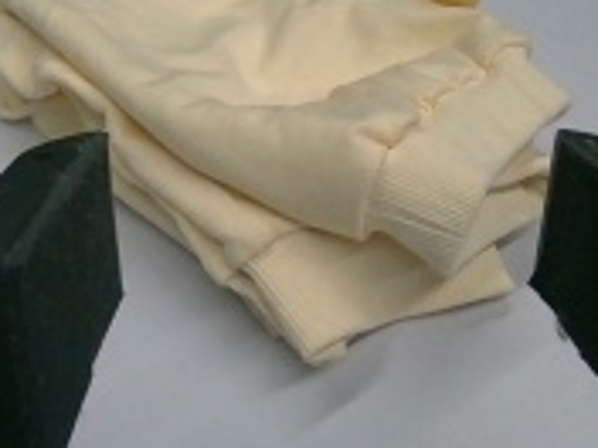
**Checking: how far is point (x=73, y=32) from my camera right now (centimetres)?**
About 25.0 cm from the camera.

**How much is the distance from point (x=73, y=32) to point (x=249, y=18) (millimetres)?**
I'd say 80 mm.

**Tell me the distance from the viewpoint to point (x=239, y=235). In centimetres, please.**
Depth: 20.6 cm.

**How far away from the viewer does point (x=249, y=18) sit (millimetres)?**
304 mm from the camera.

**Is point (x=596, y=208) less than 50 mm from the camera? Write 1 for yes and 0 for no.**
0

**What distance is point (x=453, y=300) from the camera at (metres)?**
Around 0.228 m.

